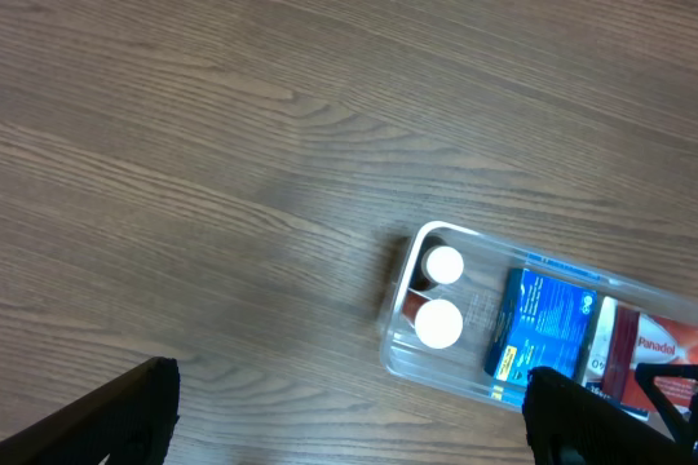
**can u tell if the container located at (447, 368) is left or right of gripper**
right

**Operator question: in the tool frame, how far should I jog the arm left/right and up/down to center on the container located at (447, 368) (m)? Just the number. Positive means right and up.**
0.101, -0.247

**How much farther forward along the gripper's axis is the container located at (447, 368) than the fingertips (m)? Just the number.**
0.261

